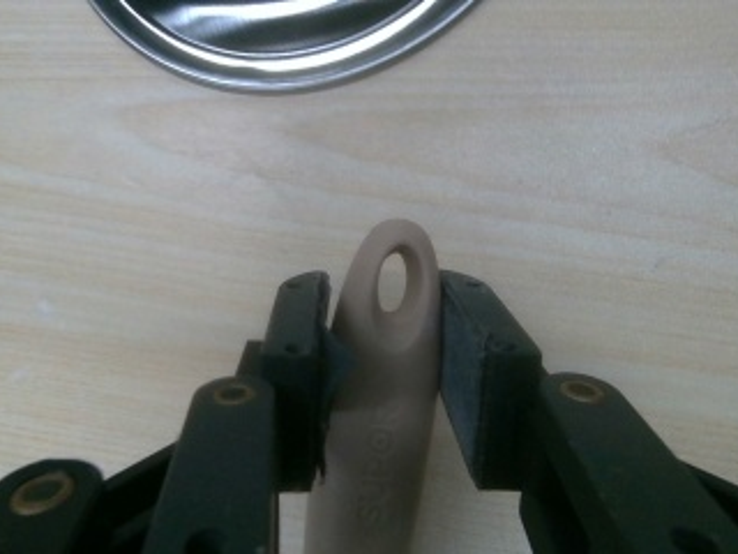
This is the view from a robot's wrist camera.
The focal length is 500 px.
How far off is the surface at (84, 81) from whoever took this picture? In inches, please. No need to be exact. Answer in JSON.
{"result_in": 7}
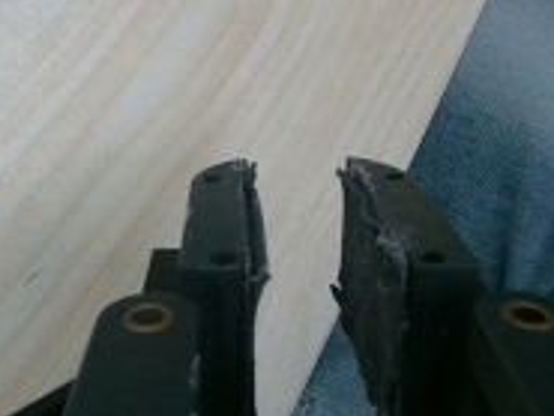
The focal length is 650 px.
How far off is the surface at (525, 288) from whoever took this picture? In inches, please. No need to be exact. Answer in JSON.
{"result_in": 11}
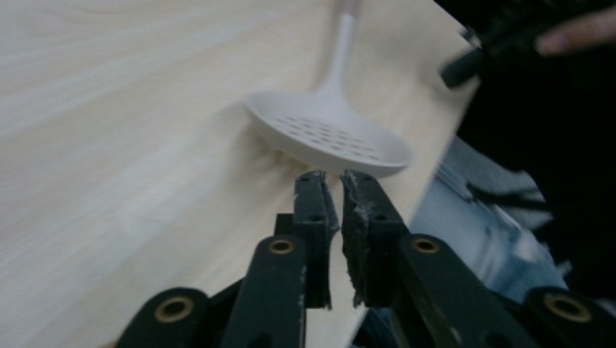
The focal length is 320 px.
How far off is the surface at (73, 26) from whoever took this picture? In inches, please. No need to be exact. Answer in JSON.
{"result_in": 8}
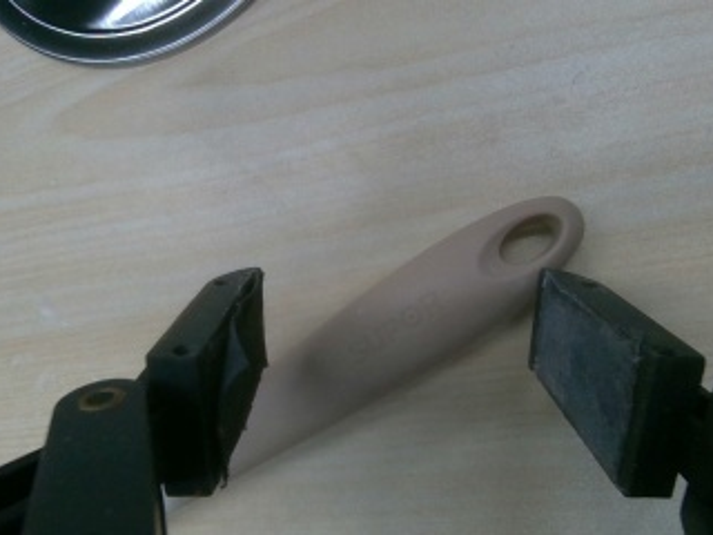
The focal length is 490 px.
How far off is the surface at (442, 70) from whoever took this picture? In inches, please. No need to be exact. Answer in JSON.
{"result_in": 6}
